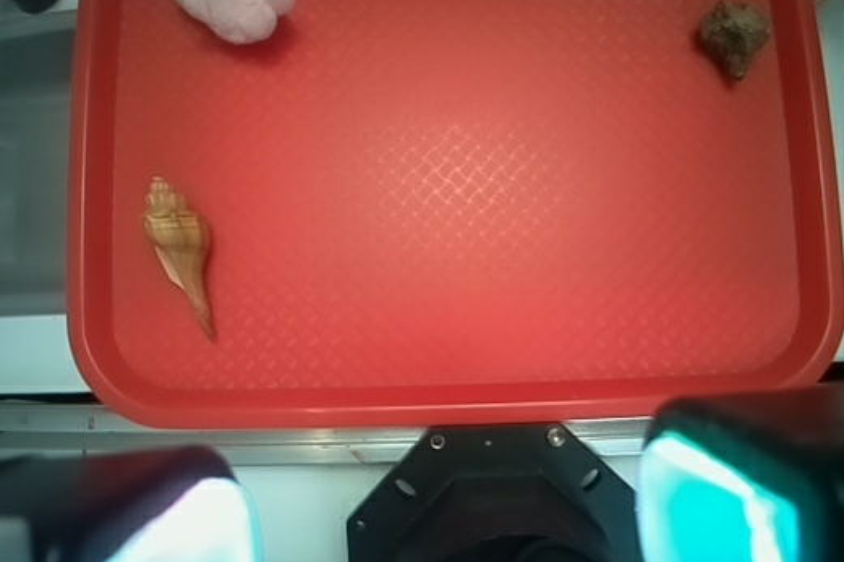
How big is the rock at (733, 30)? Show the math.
Physical span ~ 3.4 cm
Endpoints: (714, 62), (749, 5)
Span in the image = sqrt((749 - 714)**2 + (62 - 5)**2) = 67 px
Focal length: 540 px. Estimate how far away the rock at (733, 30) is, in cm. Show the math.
Depth = focal length * physical span / span in the image = 540 * 3.4 / 67 = 27.4 cm
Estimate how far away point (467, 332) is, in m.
0.287
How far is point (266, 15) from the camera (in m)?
0.274
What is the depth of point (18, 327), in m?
0.300
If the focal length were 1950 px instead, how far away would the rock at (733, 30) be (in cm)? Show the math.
Depth = focal length * physical span / span in the image = 1950 * 3.4 / 67 = 99.0 cm
